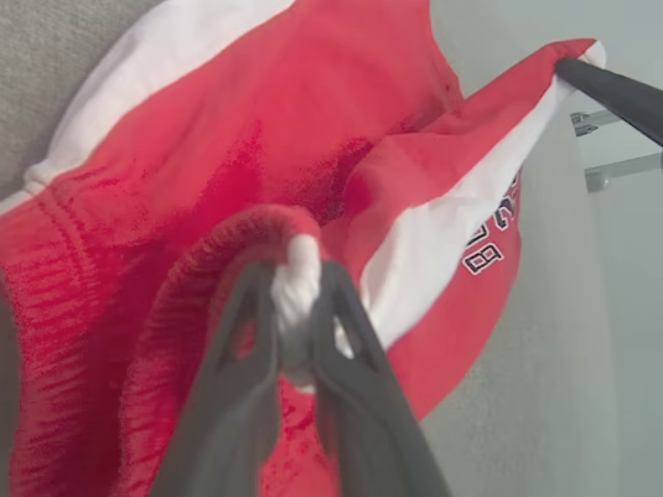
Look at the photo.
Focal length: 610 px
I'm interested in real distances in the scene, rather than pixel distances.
How far is point (53, 425) to point (77, 305)? 2.9 centimeters
Camera distance of point (302, 77)? 25.4 centimeters
Estimate how far from the lens point (156, 114) is. 18.5 centimeters
Depth estimate for point (39, 449), please. 13.4 centimeters
